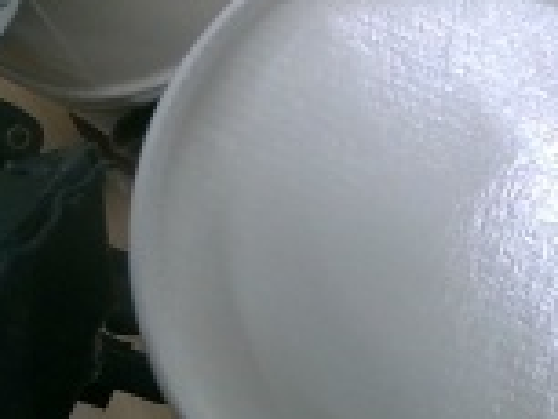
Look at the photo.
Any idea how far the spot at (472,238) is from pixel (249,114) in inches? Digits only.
1.0
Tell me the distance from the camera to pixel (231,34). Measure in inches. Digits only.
3.0
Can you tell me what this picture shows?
A blurry close-up of a large, round, whitish-grey object with a shiny textured surface, with part of another pale rounded object and some dark items at the left.
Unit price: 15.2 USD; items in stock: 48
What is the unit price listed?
The unit price is 15.2 USD.
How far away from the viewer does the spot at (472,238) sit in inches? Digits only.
2.9
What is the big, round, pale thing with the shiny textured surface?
It looks like a round whitish-grey dish or lid with a raised rim.
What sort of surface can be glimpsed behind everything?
A light tan, wood-like surface
